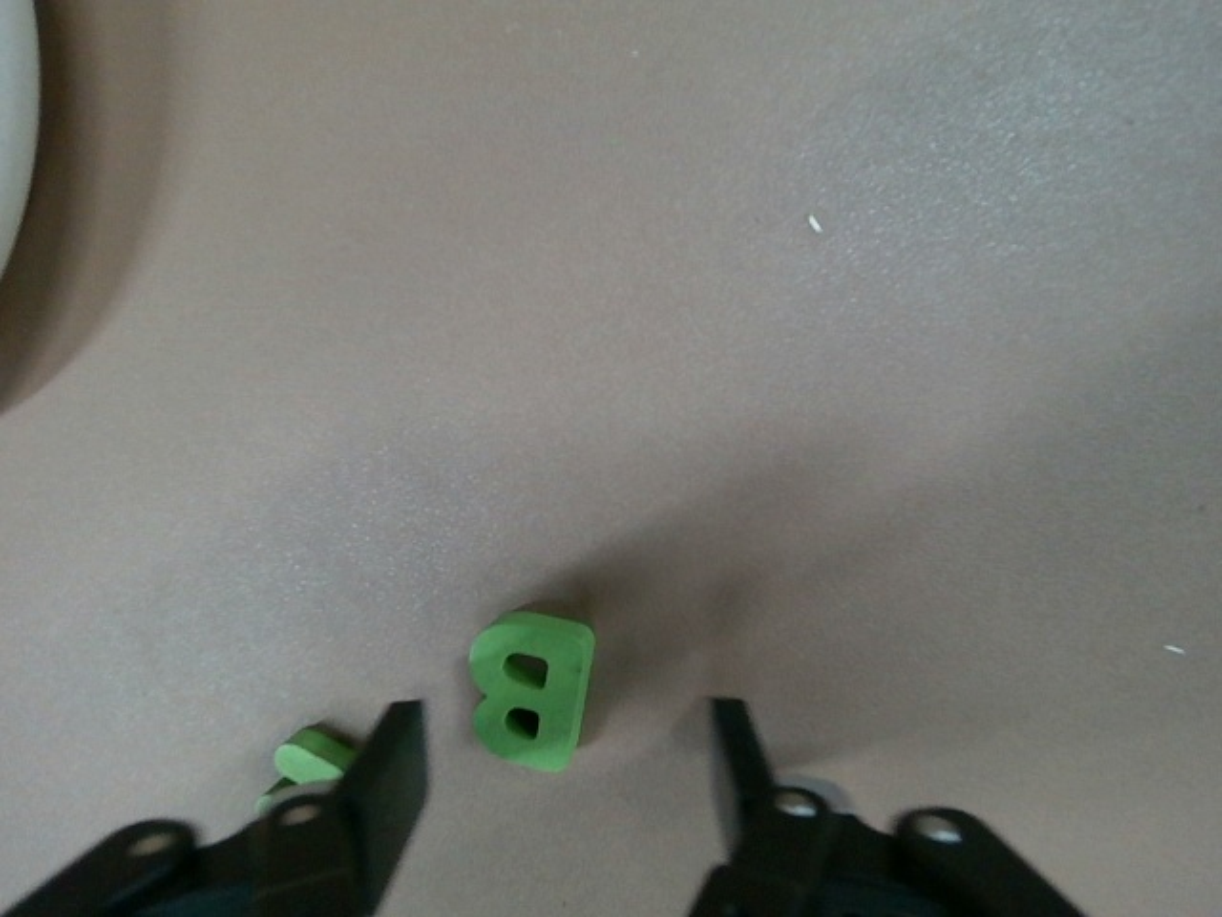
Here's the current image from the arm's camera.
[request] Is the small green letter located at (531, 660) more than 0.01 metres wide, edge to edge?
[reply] yep
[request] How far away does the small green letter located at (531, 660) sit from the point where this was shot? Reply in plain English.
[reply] Measured from the camera, the small green letter located at (531, 660) is 0.160 metres away.
